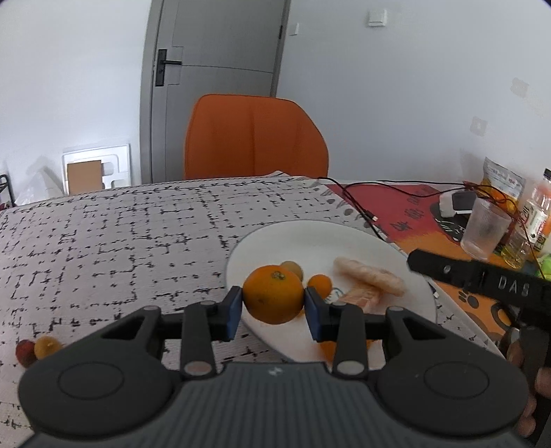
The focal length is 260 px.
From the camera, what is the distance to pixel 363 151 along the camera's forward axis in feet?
3.462

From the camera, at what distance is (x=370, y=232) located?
0.376 metres

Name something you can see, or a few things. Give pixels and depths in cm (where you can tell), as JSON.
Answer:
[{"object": "white plate", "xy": [312, 238], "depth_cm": 30.5}, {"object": "orange chair", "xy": [255, 136], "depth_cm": 77.2}, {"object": "red fruit", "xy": [26, 351]}, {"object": "brownish fruit", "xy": [292, 267]}, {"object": "ribbed glass", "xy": [486, 229]}, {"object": "peeled pomelo segment", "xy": [370, 275], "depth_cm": 25.3}]

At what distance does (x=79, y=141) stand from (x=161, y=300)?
156.7 centimetres

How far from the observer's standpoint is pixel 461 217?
53.3cm

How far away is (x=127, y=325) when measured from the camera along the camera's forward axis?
0.078m

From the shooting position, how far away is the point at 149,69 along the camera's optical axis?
118.8 centimetres

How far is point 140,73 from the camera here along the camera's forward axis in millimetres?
1185

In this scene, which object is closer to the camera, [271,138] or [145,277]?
[145,277]

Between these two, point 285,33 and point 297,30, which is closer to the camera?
point 297,30

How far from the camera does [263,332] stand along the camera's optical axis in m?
0.174

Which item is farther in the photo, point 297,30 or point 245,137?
point 297,30

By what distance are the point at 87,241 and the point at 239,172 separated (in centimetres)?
52.3

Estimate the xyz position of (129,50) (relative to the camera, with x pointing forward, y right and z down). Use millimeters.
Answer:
(1075, -836, -1006)

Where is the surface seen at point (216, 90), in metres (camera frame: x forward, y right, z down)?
(1.451, -0.370, -0.834)

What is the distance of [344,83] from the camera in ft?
3.509

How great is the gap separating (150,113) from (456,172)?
1.563 m

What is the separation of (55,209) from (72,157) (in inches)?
51.25
